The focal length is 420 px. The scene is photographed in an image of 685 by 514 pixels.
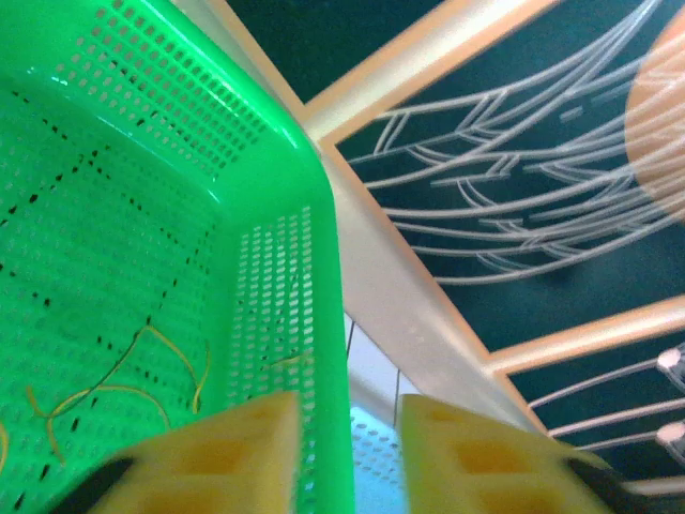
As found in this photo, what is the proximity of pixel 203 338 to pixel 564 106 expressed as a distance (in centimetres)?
32.1

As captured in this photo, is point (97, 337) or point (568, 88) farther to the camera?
point (568, 88)

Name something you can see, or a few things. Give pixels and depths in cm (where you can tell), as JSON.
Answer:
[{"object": "thin yellow cable", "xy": [173, 348]}, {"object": "bright green perforated plastic basket", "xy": [162, 214], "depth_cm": 32.1}]

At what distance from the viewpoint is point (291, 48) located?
32.5 centimetres

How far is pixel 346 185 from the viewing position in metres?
0.391

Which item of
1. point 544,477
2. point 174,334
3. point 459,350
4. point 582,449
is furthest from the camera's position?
point 582,449

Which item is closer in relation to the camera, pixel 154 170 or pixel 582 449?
pixel 154 170

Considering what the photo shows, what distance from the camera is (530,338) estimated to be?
47.4 cm

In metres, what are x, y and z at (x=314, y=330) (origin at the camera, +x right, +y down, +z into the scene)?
(-0.018, 0.048, 0.286)

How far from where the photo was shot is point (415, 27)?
303 mm

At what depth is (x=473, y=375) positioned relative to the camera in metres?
0.526

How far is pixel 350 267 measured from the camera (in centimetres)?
44.9

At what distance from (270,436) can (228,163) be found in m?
0.316

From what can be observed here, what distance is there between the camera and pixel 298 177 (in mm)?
355

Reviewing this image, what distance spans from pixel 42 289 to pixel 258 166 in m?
0.183

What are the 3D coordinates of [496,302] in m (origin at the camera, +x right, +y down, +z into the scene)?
(0.165, 0.046, 0.449)

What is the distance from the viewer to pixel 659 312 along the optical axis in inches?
16.63

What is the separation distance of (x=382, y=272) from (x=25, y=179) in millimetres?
311
